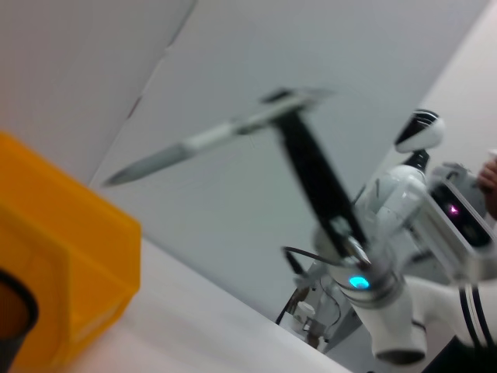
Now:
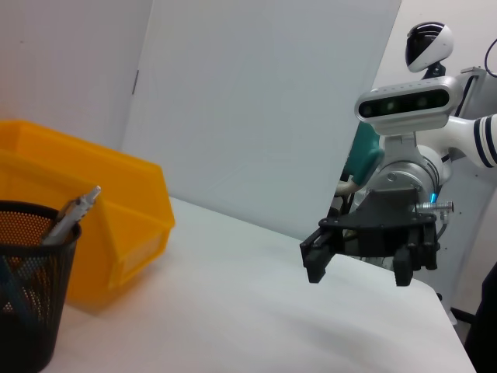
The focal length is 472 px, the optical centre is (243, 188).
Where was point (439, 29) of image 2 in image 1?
[433, 119]
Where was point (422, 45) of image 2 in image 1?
[414, 129]
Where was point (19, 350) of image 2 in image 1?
out of view
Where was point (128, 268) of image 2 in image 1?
[77, 342]
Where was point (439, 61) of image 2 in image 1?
[424, 149]
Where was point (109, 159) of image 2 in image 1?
[87, 204]
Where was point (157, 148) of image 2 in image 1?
[137, 180]
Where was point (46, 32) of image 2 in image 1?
[56, 50]
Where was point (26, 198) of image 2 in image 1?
out of view
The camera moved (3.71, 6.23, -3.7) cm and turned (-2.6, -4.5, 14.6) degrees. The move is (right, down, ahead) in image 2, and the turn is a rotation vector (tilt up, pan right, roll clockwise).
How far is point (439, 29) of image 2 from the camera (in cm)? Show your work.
Match in image 1: (433, 119)
Lens distortion: small
Without the rotation = (433, 119) rotated by (2.6, 4.5, -14.6) degrees = (452, 42)
Parallax in x = 452 - 439 = 13 px
Pixels from centre = 452 - 243 = 209 px
Depth = (focal length * move right - pixels from centre * move ahead) / parallax = (472 * 3.71 - 209 * (-3.7)) / 13 = (1751.12 - (-773.3)) / 13 = 2524.42 / 13 = 194.2 cm
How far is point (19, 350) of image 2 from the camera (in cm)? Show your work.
Match in image 1: out of view, so can't triangulate
Depth by eye ~ 31.8 cm
